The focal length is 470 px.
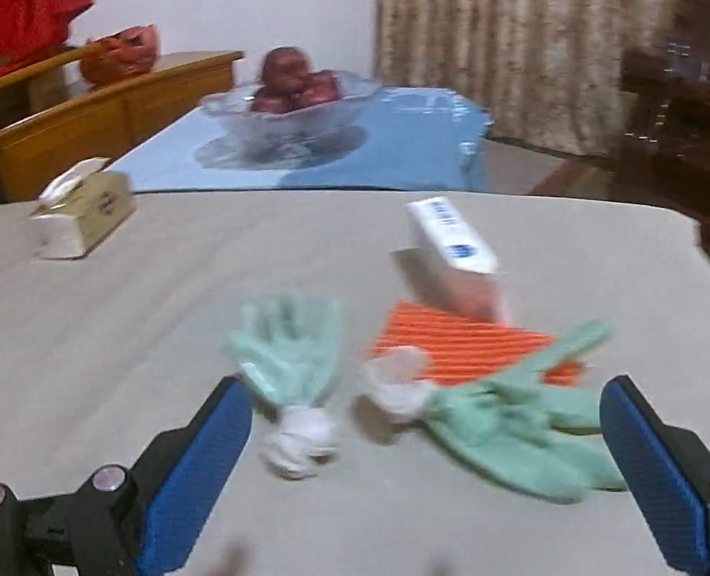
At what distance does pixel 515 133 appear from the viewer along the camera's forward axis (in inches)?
84.54

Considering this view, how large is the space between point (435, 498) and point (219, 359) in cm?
18.0

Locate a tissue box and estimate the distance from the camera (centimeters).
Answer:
[79,217], 44.2 centimeters

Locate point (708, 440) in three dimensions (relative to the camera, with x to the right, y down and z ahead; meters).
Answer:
(0.213, 0.101, 0.220)

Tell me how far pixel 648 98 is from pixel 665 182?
257 mm

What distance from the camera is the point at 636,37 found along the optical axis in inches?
60.44

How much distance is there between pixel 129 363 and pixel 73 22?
1453 mm

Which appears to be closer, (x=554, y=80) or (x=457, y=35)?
(x=554, y=80)

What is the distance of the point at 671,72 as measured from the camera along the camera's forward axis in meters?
0.936

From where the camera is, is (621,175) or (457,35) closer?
(621,175)

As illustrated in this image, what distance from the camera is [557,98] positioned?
6.326 ft

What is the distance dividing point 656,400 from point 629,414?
218mm

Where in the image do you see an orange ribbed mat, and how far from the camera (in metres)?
(469, 347), 0.295 metres

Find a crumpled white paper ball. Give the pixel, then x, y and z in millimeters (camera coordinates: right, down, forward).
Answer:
[301, 435], at (-30, 78, 240)

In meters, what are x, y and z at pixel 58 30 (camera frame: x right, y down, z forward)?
(-0.797, -0.628, 0.902)

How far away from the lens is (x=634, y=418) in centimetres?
8.6

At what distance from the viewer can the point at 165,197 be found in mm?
575

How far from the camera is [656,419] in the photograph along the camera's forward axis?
0.082m

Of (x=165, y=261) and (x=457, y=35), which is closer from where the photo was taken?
(x=165, y=261)

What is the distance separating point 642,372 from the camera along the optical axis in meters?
0.276

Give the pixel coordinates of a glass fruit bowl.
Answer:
(289, 110)

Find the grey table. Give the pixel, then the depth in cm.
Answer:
[301, 531], 21.7 cm
